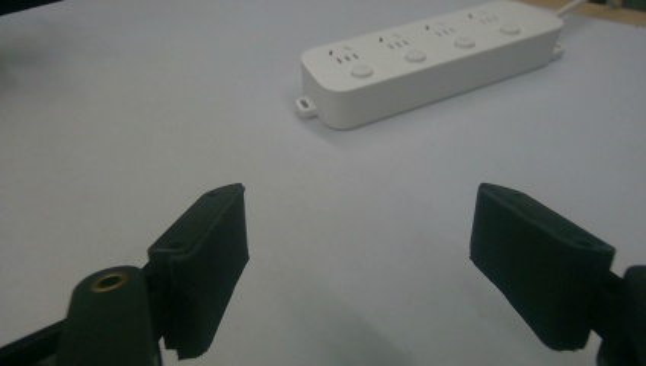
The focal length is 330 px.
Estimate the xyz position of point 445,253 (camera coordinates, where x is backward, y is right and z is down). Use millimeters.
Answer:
(-161, 60, 35)

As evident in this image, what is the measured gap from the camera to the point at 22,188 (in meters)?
0.21

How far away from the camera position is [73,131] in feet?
0.82

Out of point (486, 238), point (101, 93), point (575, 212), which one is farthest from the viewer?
point (101, 93)

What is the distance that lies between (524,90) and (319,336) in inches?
9.18

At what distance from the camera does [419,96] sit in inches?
9.21

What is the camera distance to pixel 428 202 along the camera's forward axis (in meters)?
0.18

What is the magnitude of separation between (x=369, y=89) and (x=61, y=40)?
1.240 ft

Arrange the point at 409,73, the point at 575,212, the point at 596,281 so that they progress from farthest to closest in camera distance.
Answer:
the point at 409,73
the point at 575,212
the point at 596,281

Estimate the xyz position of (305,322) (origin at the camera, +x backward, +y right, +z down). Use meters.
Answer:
(-0.142, -0.007, 0.060)

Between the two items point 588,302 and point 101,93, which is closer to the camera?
point 588,302

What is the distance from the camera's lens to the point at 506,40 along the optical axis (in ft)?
0.78

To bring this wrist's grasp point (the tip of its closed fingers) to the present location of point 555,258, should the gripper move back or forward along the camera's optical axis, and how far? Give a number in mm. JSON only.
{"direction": "back", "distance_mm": 44}

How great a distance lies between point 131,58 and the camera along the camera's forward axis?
331 millimetres

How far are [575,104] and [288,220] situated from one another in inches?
8.68

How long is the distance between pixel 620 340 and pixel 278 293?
121 mm

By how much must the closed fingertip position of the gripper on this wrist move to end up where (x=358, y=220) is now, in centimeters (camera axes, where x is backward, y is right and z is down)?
(-6.5, 1.1, 1.4)

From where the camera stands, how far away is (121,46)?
1.160ft

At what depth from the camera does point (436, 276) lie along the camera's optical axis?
0.15 metres

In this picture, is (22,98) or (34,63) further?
(34,63)

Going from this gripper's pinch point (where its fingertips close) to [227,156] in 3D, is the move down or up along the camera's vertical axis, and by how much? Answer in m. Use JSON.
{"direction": "up", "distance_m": 0.024}

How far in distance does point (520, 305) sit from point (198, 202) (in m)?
0.08

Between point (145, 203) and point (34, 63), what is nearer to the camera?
point (145, 203)

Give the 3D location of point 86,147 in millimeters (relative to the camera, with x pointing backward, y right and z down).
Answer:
(-236, -170, -25)

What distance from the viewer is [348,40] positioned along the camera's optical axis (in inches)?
10.00

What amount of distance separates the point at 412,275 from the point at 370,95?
11.8 cm

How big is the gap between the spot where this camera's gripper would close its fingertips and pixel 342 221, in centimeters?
6.7
